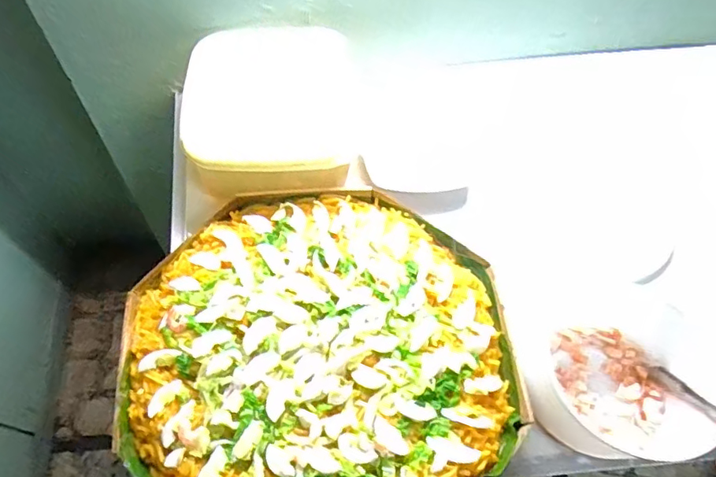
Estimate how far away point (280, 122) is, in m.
0.626
